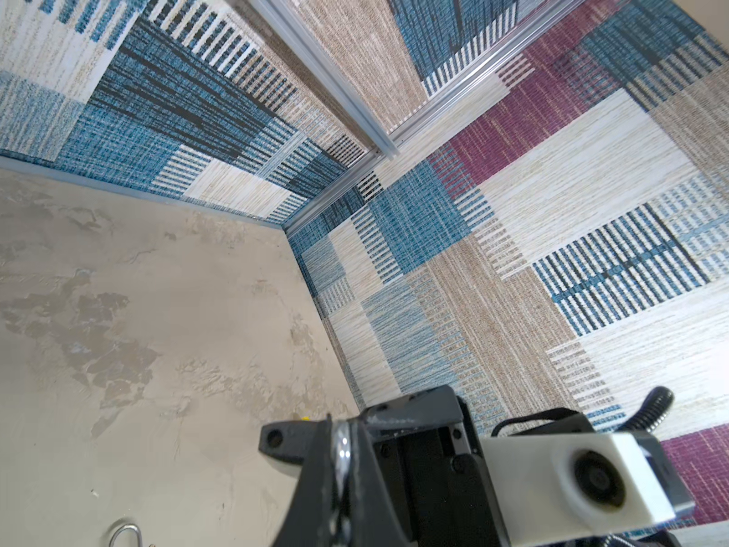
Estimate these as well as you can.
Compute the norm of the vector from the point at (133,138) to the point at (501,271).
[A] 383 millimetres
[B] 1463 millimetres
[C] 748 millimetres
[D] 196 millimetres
C
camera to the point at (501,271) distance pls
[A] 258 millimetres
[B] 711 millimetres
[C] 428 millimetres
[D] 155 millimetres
B
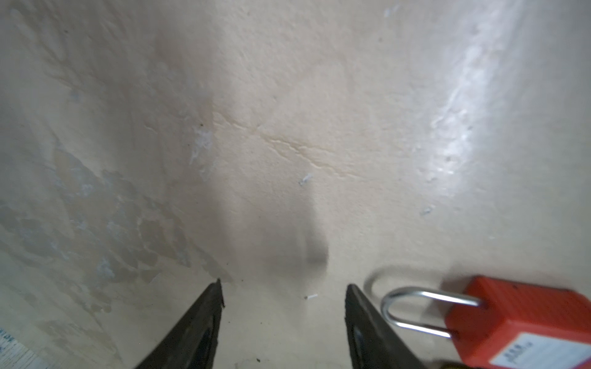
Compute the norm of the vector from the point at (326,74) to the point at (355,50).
11 millimetres.
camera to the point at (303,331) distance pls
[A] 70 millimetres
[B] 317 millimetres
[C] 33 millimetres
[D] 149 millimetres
D
